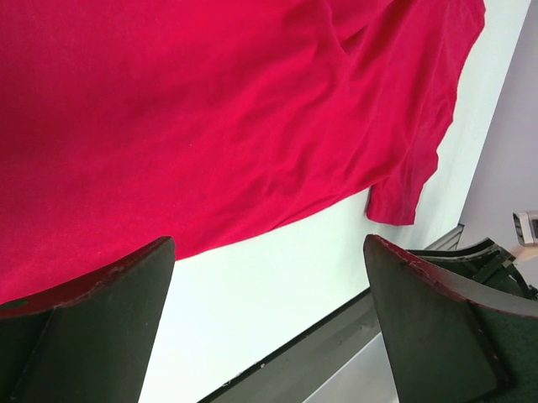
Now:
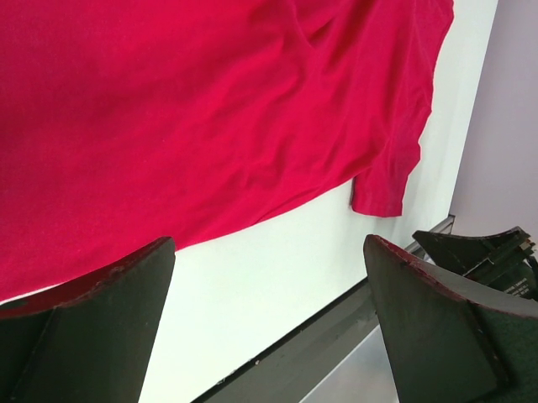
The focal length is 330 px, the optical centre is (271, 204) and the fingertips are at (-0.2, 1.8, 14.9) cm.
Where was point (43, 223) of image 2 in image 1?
[65, 225]
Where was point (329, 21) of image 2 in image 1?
[364, 27]
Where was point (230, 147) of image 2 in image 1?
[255, 152]
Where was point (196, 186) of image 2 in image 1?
[218, 191]
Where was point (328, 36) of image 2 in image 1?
[361, 42]
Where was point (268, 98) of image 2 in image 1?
[297, 104]
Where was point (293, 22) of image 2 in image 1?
[328, 26]
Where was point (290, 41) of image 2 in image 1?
[323, 46]
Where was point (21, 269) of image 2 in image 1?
[41, 271]
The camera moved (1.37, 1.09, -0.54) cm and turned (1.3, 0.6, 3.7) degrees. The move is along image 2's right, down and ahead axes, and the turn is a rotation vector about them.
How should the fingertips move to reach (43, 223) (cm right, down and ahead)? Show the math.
Match in image 1: (65, 225)
Lens distortion: small
Without the rotation = (65, 225) rotated by (-1.3, -0.6, -3.7) degrees = (62, 246)
Parallax in y = 246 - 223 = 23 px
Pixels from centre = 246 - 204 = 42 px
Depth = (focal length * move down - pixels from centre * move ahead) / parallax = (330 * 1.09 - 42 * (-0.54)) / 23 = (359.7 - (-22.68)) / 23 = 382.38 / 23 = 16.6 cm
Right of the camera ~ -11.7 cm
Down from the camera ~ 1.0 cm
From the fingertips = (right, down, depth) - fingertips = (-11.7, 1.0, 16.6) - (-0.2, 1.8, 14.9) = (-11.5, -0.8, 1.7) cm
Between the fingers? no
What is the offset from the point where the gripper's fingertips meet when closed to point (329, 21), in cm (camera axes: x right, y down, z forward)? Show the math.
Match in image 1: (364, 27)
Lens distortion: small
Without the rotation = (364, 27) rotated by (-1.3, -0.6, -3.7) degrees = (348, 32)
Parallax in x = 348 - 329 = 19 px
Pixels from centre = 348 - 271 = 77 px
Depth = (focal length * move right - pixels from centre * move ahead) / parallax = (330 * 1.37 - 77 * (-0.54)) / 19 = (452.1 - (-41.58)) / 19 = 493.68 / 19 = 26.0 cm
Right of the camera ~ 4.6 cm
Down from the camera ~ -14.6 cm
From the fingertips = (right, down, depth) - fingertips = (4.6, -14.6, 26.0) - (-0.2, 1.8, 14.9) = (4.8, -16.4, 11.1) cm
Between the fingers? no
